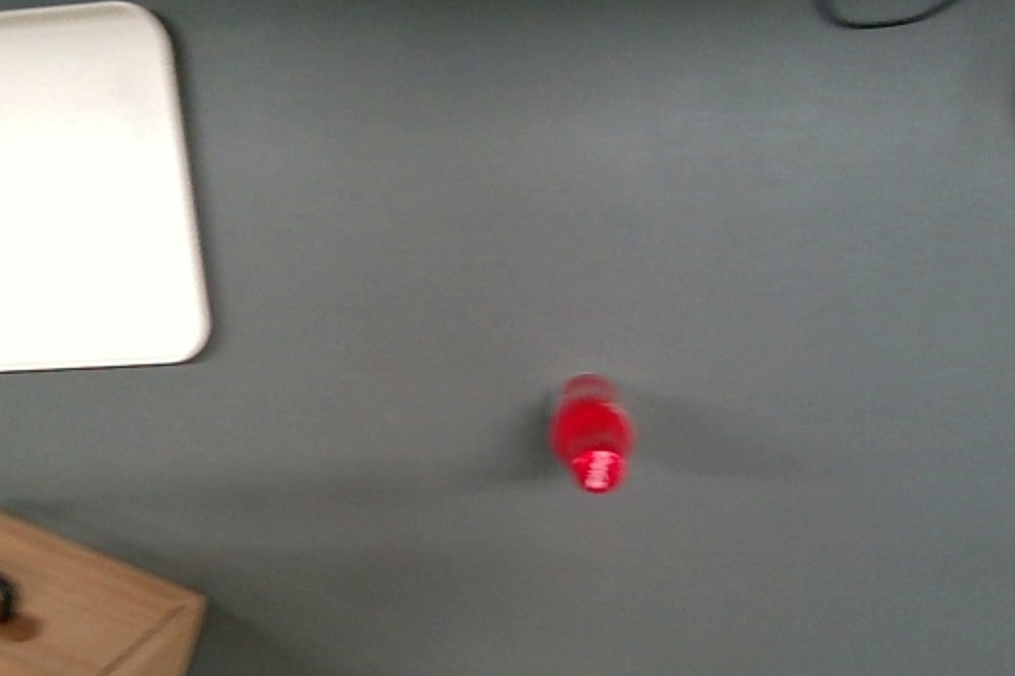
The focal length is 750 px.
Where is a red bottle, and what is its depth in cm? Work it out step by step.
Position in the image: (591, 429)
Edges: (557, 450), (627, 417)
Size in pixels = √((627 - 557)² + (450 - 417)²) = 77 px
Physical size ≈ 5.1 cm
Distance from the camera = focal length × physical size / size in pixels = 750 × 5.1 / 77 = 49.7 cm
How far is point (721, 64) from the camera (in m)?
0.537
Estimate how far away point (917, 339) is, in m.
0.575
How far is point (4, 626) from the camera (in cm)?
54.1
